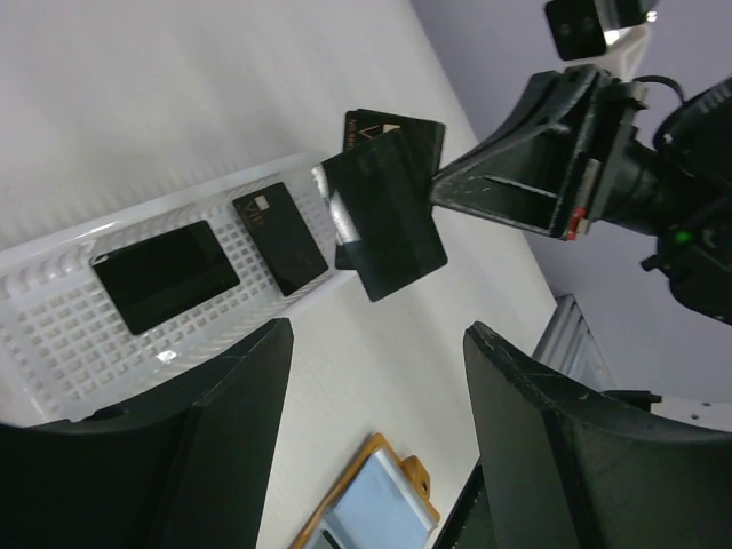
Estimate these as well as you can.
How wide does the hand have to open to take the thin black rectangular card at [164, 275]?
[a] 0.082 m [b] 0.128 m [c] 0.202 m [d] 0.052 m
d
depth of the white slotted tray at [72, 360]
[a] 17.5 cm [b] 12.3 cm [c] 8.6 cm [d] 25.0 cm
d
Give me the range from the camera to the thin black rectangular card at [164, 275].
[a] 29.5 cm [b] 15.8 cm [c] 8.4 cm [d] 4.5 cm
a
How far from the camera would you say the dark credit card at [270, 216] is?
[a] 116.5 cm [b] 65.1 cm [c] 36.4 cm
c
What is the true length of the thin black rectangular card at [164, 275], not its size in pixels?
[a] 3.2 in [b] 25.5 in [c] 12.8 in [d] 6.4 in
a
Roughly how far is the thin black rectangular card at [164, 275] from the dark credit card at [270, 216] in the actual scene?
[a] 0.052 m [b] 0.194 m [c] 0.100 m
c
